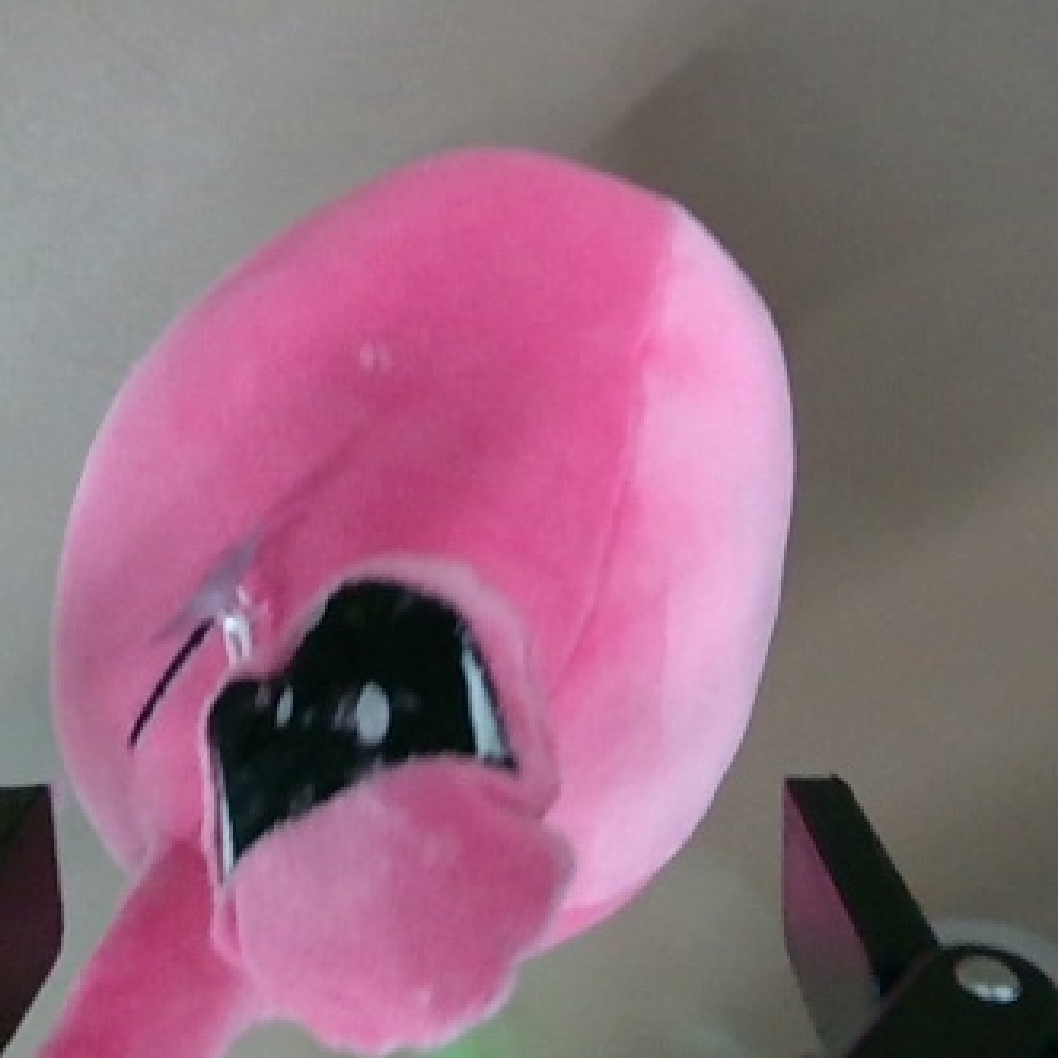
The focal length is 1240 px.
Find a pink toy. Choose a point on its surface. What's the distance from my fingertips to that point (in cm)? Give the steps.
Where the fingertips would meet: at (423, 804), depth ~ 16.4 cm
Pink toy: at (422, 575), depth ~ 21.4 cm
Ahead = object depth - fingertip depth = 21.4 - 16.4 = 5.0 cm
Right of the fingertips ~ -0.4 cm
Down from the fingertips ~ -2.2 cm
Total distance = sqrt(ahead**2 + right**2 + down**2) = sqrt(5.0**2 + (-0.4)**2 + (-2.2)**2) = 5.5 cm
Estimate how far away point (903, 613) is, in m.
0.591
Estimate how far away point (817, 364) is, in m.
0.537
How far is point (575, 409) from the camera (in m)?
0.244
